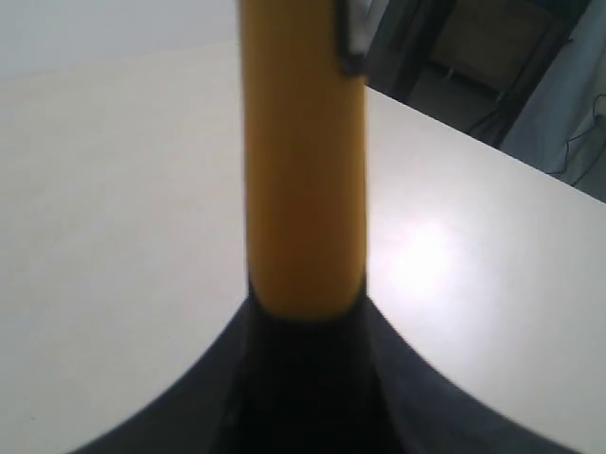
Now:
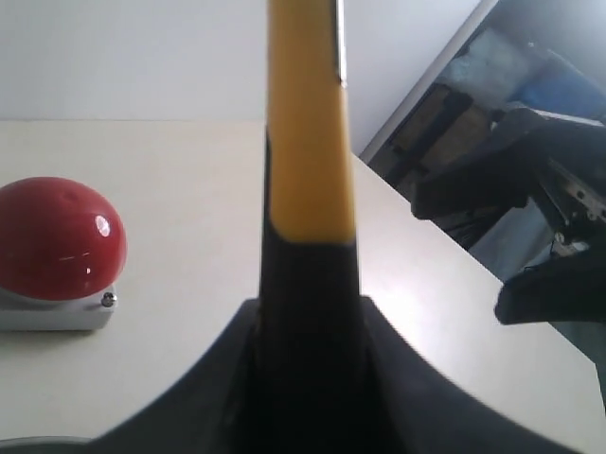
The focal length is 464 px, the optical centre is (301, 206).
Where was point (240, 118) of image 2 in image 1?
[142, 42]
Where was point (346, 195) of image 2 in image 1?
moved
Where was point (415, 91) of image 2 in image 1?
out of view
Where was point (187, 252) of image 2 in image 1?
[19, 229]
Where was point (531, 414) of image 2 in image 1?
[578, 329]
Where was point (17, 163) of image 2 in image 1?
out of view
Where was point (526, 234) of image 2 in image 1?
[563, 105]
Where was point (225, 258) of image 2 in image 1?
[90, 225]
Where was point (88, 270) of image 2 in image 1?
out of view
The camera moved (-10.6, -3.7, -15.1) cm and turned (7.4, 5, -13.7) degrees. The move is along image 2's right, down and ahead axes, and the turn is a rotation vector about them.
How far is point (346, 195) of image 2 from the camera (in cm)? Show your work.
Same point in image 1: it moved, so can't triangulate
Depth ≈ 8.7 cm
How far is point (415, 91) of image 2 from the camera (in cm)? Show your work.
Same point in image 1: out of view, so can't triangulate
Depth ≈ 137.7 cm
